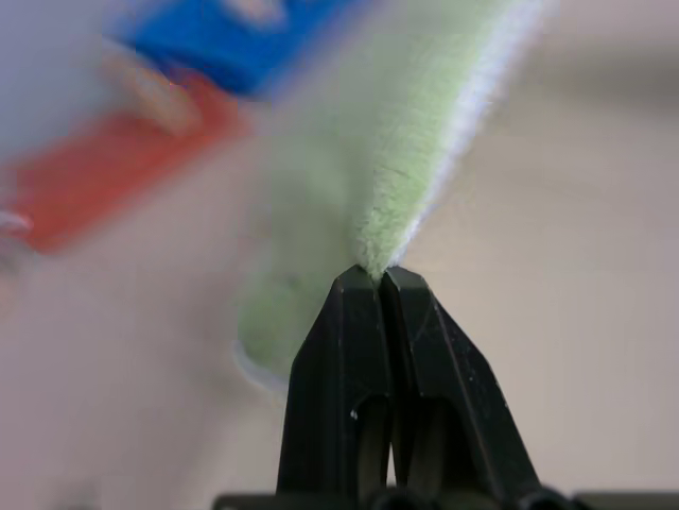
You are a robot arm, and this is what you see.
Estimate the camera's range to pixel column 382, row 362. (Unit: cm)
6.3 centimeters

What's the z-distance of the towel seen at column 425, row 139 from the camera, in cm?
10.0 centimeters

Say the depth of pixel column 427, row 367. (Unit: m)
0.062 meters

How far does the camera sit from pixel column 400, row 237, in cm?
9.1 centimeters

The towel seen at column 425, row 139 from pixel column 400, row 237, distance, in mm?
26 millimeters

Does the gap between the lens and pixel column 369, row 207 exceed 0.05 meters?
yes

